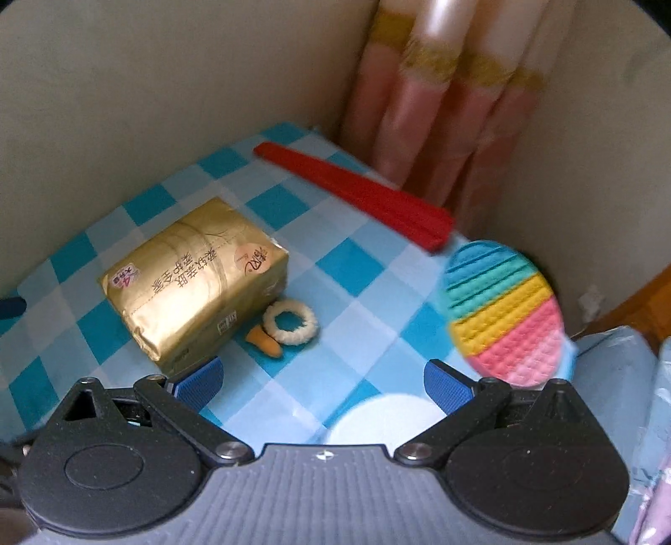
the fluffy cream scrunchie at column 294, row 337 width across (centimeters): 4.7
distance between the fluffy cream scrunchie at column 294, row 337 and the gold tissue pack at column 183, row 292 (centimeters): 10.0
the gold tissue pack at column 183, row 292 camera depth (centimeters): 20.6
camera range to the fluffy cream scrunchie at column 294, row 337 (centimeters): 25.9
